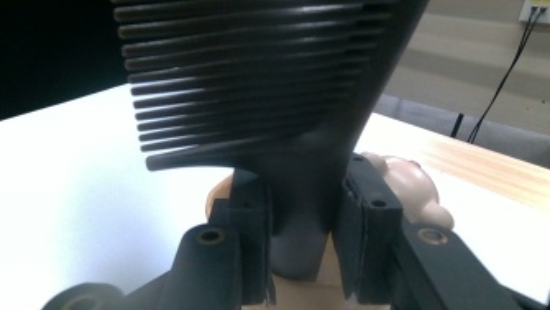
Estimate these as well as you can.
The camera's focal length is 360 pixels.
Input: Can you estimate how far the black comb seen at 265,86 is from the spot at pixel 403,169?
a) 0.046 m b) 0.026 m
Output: a
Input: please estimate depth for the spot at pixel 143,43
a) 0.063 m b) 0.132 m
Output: a
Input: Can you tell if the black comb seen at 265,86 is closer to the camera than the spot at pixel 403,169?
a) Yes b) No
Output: a
